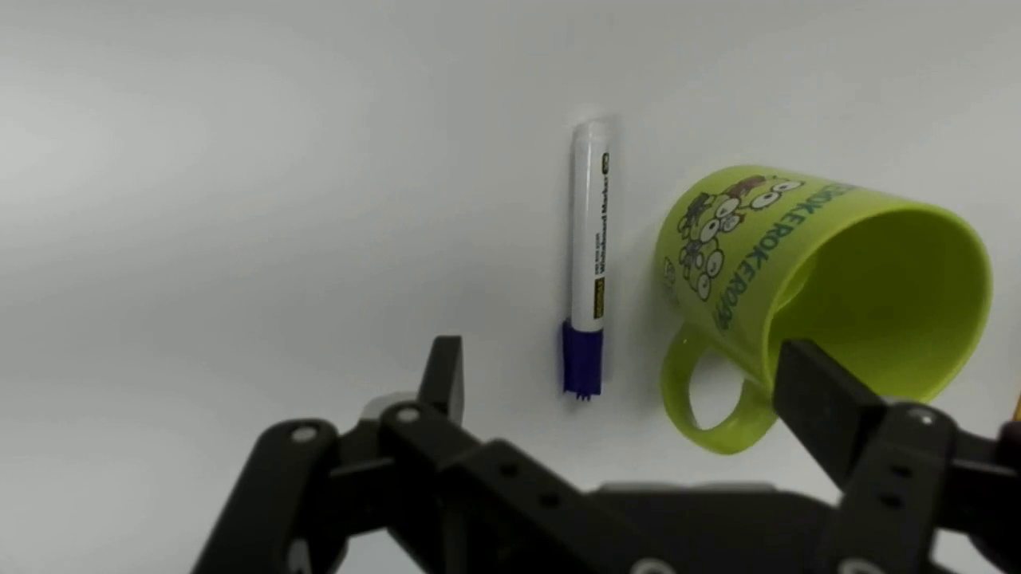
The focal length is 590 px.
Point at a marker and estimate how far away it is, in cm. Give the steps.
Location: (589, 247)
Opposite edges: (578, 398), (595, 119)
Size in pixels = sqrt((595 - 578)^2 + (398 - 119)^2) = 280 px
Real size: about 13.3 cm
Depth = focal length * real size / size in pixels = 590 * 13.3 / 280 = 28.0 cm
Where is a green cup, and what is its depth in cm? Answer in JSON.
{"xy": [806, 240], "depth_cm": 19.4}
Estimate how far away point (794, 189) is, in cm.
22.3
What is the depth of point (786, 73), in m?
0.27
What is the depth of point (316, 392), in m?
0.28
